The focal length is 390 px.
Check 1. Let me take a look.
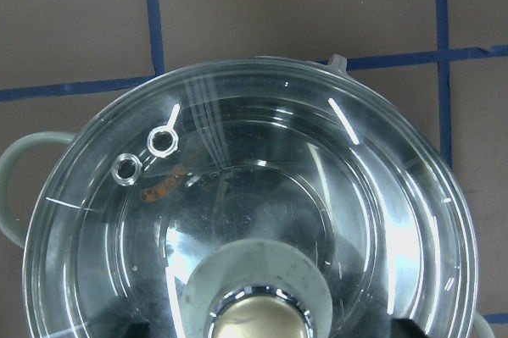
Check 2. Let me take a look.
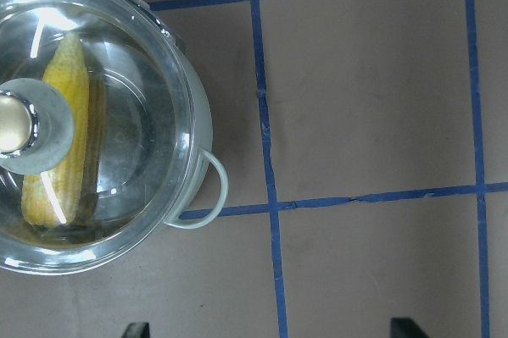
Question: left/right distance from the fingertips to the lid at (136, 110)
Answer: 4.2 inches to the left.

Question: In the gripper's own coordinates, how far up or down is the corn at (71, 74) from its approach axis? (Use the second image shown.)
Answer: 5.3 inches up.

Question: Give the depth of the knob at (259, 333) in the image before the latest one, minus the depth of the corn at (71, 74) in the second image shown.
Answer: -7.9 inches.

